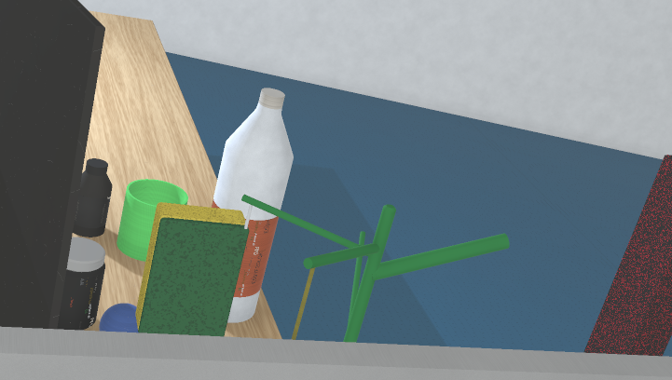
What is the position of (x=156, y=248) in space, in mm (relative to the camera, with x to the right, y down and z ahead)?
(-144, 46, 802)

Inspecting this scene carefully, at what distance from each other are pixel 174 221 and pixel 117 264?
62.6 cm

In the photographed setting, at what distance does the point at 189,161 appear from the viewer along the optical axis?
1.763 m

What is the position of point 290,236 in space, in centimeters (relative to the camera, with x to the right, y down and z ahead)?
(-13.5, 13.6, 296.2)

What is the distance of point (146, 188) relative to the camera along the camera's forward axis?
4.776 feet

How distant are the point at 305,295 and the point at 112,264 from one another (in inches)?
28.55

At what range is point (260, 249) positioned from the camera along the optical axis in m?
1.293

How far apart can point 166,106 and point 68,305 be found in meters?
0.833

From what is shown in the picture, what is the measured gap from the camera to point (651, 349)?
96.31 inches

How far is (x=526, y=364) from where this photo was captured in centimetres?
53.2

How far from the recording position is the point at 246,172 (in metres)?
1.238

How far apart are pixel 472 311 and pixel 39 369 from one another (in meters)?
2.446

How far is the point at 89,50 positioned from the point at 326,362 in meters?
0.409

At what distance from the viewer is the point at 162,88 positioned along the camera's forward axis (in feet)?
6.765

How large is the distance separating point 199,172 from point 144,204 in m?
0.355

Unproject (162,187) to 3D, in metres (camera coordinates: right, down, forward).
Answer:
(-0.252, -0.003, 1.460)

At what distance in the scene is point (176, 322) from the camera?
83.8cm

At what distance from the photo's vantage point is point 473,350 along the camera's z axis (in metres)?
0.531
